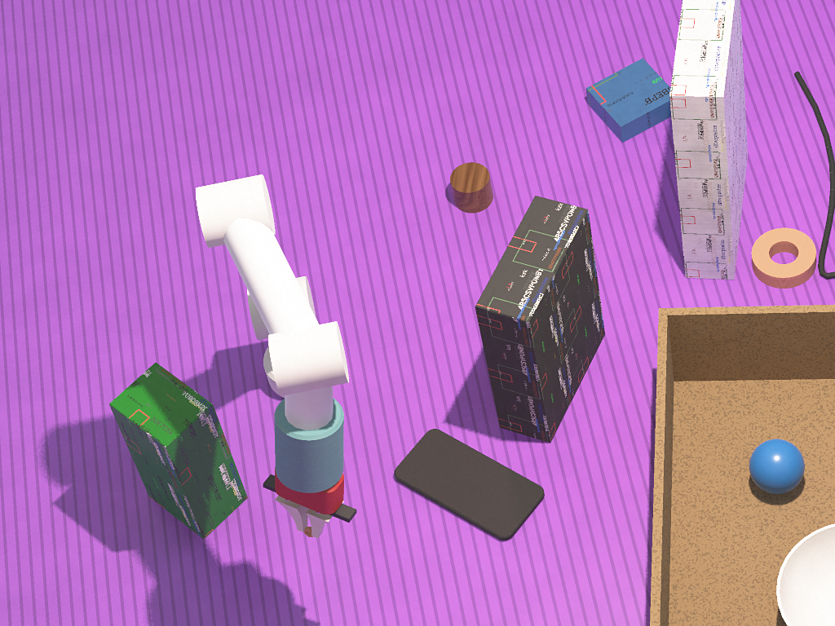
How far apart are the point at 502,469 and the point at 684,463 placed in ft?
0.62

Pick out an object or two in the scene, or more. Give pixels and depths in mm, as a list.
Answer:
- cylinder [471,187]: 2630 mm

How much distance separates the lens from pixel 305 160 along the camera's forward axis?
2.74 m

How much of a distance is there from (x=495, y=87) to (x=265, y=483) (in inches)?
28.30

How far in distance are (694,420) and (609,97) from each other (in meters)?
0.45

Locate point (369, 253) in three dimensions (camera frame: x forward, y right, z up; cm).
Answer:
(264.0, -5.4, 6.7)

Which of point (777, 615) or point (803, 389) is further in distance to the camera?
point (803, 389)

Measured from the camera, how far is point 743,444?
2.41 m

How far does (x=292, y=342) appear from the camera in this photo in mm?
2090

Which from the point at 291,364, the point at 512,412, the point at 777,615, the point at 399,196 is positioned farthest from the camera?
the point at 399,196

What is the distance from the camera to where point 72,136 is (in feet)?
9.25

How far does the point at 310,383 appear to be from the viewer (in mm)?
2093

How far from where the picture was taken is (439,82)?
9.138ft

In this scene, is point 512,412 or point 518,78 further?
point 518,78

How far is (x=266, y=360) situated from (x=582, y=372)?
343mm

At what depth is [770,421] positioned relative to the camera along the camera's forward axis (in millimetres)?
2421

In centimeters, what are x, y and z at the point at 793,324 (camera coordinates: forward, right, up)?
(237.3, 38.4, -1.2)

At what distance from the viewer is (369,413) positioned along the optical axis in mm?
2505
